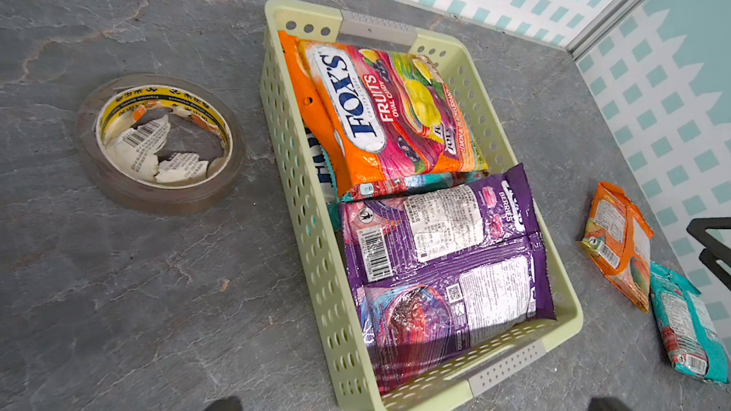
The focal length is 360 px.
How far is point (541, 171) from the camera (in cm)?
52.7
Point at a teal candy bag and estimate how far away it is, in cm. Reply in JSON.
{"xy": [694, 347], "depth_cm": 49.2}
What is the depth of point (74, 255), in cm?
21.9
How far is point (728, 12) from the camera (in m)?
0.619
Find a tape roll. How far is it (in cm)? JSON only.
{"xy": [121, 94], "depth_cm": 25.0}
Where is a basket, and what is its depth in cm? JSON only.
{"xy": [445, 387], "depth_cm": 22.4}
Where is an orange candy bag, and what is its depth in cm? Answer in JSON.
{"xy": [615, 243], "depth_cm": 50.4}
